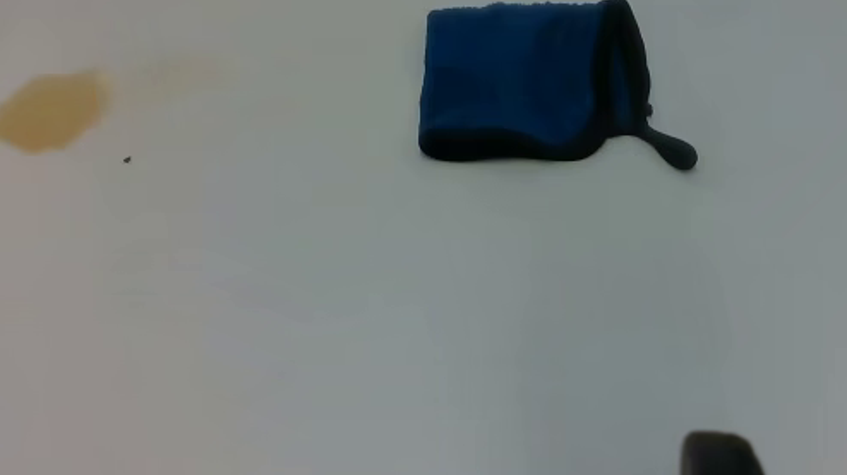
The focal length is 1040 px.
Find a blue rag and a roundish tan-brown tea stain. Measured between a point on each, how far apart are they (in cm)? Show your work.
Blue rag: at (525, 81), depth: about 57.5 cm
Roundish tan-brown tea stain: at (54, 108), depth: about 58.9 cm
Difference across the image: about 26.4 cm
Depth difference = 58.9 - 57.5 = 1.4 cm
Straight-line distance = sqrt(difference across the image^2 + depth difference^2) = sqrt(26.4^2 + 1.4^2) = 26.4 cm
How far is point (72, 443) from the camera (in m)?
0.48
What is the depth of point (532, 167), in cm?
56.1
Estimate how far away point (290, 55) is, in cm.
60.9
